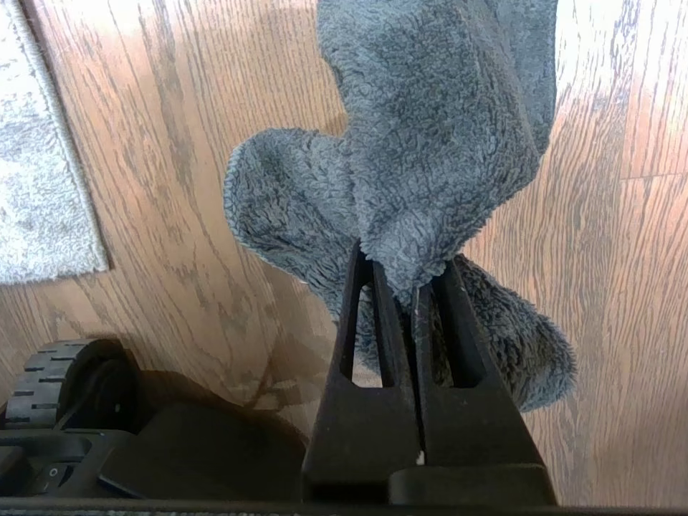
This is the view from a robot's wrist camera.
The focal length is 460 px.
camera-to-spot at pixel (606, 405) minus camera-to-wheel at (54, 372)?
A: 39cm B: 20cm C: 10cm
C
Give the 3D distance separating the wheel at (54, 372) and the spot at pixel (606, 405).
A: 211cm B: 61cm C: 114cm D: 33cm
B
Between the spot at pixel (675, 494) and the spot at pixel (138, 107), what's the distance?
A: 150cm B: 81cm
B
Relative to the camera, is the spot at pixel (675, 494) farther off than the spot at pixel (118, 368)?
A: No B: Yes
B
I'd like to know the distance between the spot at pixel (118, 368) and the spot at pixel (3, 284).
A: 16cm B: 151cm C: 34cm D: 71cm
A
